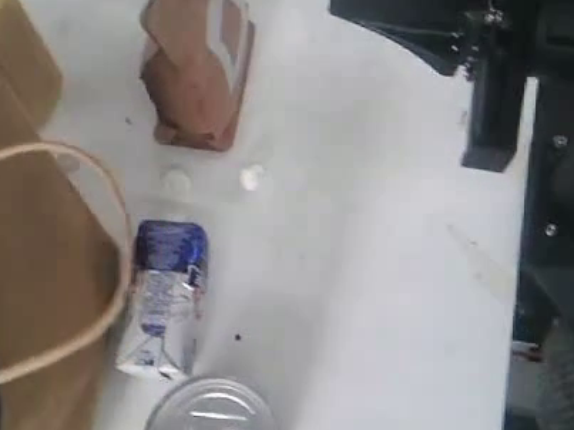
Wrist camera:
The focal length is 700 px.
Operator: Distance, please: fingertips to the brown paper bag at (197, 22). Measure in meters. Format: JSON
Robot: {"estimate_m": 0.361}
